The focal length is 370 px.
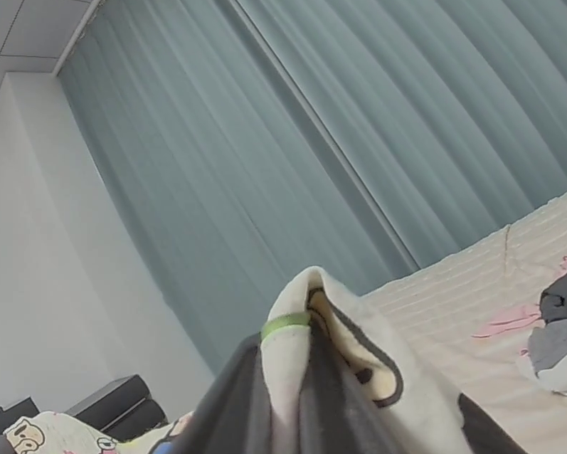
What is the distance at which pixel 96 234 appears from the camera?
2.394 meters

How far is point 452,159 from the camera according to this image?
1474mm

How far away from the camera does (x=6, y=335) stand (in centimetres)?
200.6

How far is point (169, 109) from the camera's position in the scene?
2.103 meters

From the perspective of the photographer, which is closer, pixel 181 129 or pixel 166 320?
pixel 181 129

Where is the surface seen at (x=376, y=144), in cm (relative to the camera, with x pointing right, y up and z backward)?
(42.3, 36.2, -160.3)

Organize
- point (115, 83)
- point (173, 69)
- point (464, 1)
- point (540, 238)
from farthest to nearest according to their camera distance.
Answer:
point (115, 83) → point (173, 69) → point (464, 1) → point (540, 238)

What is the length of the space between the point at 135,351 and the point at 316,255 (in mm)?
1338

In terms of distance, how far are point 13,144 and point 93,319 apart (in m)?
1.456

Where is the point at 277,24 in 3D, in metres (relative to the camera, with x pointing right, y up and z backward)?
(-0.024, 0.986, -1.630)

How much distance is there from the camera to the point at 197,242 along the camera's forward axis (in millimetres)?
2282

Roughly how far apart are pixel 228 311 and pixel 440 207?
4.629 ft

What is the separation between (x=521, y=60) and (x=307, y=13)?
984mm

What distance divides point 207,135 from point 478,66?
1.441 meters

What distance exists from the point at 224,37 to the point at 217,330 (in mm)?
1815

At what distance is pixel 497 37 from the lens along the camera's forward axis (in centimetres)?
122.9

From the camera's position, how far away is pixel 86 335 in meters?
2.415

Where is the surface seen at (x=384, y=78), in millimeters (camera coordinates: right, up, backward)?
(452, 635, -1494)

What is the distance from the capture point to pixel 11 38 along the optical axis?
6.523 feet

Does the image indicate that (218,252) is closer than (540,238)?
No

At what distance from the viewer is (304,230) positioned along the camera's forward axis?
1905 mm

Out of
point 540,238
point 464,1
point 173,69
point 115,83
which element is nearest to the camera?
point 540,238

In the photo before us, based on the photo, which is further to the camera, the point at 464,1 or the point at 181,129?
the point at 181,129
